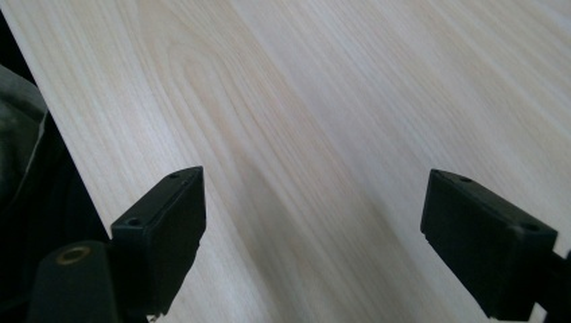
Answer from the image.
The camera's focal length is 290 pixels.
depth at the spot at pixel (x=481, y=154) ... 12.4 cm
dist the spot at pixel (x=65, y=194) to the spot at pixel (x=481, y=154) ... 28.6 cm
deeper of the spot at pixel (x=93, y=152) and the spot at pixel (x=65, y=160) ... The spot at pixel (x=65, y=160)
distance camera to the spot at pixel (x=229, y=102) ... 13.8 cm
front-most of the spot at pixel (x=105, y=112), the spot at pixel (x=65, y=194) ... The spot at pixel (x=105, y=112)
